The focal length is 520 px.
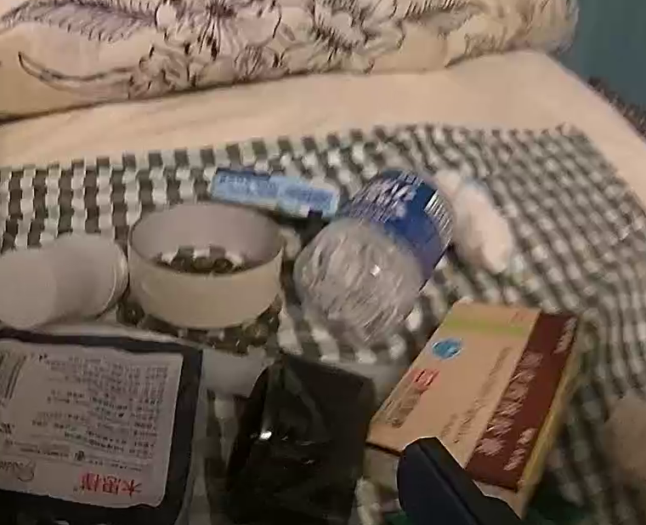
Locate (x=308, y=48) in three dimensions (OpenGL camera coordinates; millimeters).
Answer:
(-5, 188, -439)

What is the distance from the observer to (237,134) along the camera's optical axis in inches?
15.51

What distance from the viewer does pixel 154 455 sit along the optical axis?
0.580 feet

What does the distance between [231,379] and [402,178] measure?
14.0cm

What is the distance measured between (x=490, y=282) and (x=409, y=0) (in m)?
0.30

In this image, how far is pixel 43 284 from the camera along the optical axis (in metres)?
0.18

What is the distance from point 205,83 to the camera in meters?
0.43

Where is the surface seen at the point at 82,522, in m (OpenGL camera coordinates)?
(-0.081, -0.093, -0.155)

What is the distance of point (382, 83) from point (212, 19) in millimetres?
174

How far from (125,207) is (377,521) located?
0.792 ft

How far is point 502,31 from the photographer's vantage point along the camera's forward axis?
21.10 inches

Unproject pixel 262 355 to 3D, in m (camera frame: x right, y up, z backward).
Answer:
(-0.030, -0.047, -0.261)

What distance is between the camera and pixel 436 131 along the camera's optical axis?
0.39 meters

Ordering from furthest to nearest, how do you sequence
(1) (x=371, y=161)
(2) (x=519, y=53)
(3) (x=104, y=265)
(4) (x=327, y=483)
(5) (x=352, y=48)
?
(2) (x=519, y=53)
(5) (x=352, y=48)
(1) (x=371, y=161)
(3) (x=104, y=265)
(4) (x=327, y=483)

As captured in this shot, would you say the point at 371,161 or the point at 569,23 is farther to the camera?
the point at 569,23

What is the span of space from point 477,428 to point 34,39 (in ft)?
1.28

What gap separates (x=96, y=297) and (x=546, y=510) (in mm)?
229

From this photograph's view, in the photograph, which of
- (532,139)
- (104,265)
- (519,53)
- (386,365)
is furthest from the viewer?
(519,53)

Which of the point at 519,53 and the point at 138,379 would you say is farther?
the point at 519,53

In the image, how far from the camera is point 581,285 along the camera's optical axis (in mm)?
318

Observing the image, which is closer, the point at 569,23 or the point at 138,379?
the point at 138,379

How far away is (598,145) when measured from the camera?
1.515ft

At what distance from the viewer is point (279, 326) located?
0.908ft
